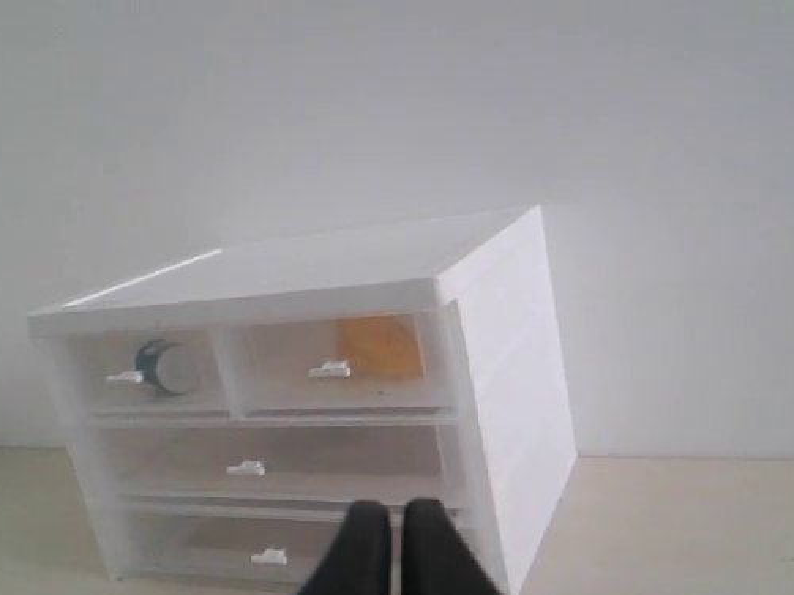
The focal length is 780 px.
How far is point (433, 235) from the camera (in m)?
0.611
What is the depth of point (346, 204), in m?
0.736
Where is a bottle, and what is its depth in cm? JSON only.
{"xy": [164, 368], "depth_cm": 57.5}
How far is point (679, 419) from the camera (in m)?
0.689
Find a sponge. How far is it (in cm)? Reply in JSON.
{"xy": [378, 349], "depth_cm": 50.2}
